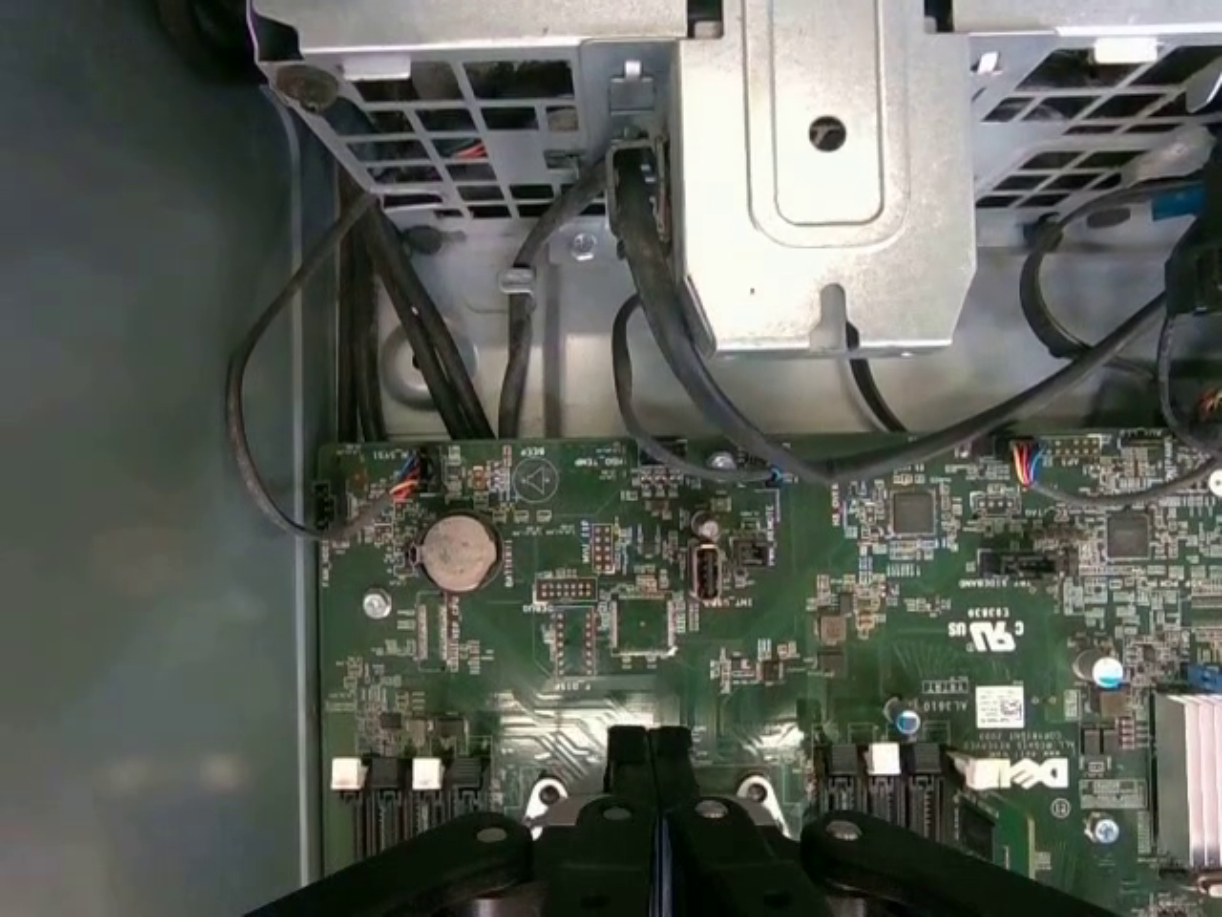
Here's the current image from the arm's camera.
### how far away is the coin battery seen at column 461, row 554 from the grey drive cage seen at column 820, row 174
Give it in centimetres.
13

